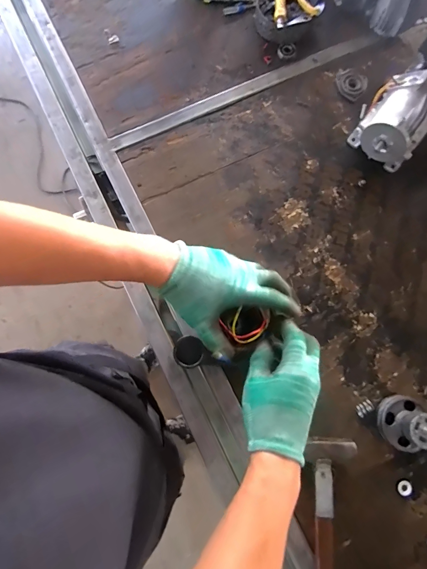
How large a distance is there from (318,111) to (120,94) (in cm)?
43.0

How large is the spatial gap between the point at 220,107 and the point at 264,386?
60.6 cm

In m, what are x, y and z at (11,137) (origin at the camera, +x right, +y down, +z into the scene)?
(-1.039, -0.759, 1.642)

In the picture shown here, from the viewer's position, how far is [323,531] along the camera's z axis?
1.741 ft

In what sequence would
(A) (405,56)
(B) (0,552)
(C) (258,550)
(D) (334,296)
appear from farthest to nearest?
(A) (405,56)
(D) (334,296)
(C) (258,550)
(B) (0,552)

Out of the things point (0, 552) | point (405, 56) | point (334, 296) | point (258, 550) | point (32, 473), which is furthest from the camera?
point (405, 56)

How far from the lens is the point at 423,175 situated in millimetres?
658

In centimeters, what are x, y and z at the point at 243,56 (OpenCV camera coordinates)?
(6.8, -51.6, 72.3)

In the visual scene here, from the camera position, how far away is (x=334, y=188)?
65.7 centimetres

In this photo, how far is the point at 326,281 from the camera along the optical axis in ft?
2.03

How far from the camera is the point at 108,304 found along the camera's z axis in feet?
4.22

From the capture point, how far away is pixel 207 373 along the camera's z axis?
589 millimetres

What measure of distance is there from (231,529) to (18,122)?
1923 millimetres

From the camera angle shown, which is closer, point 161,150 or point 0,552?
point 0,552

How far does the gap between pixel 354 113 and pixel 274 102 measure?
6.91 inches

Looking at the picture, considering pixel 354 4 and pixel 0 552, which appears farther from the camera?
pixel 354 4

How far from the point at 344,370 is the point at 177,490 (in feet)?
1.47

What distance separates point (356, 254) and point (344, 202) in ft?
0.36

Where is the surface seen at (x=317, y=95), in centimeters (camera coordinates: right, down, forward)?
(22.9, -41.5, 70.0)

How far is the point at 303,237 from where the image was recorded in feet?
2.09

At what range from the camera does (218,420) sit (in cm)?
56.5

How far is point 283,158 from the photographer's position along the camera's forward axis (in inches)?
26.38

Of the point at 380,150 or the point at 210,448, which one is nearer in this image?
the point at 210,448
